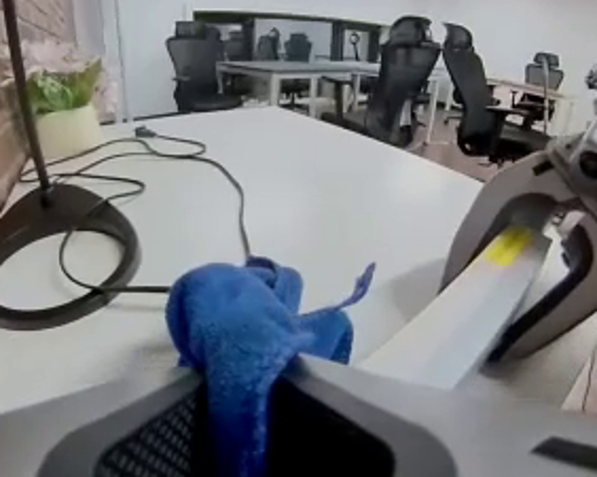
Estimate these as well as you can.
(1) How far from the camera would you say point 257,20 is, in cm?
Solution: 332.6 cm
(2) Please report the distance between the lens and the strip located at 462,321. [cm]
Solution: 14.0 cm
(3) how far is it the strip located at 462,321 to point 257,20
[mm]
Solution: 4190 mm
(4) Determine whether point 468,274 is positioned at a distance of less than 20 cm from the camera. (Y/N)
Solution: Y
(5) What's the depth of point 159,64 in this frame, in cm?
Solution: 300.8 cm
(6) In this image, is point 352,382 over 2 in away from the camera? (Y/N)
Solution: Y
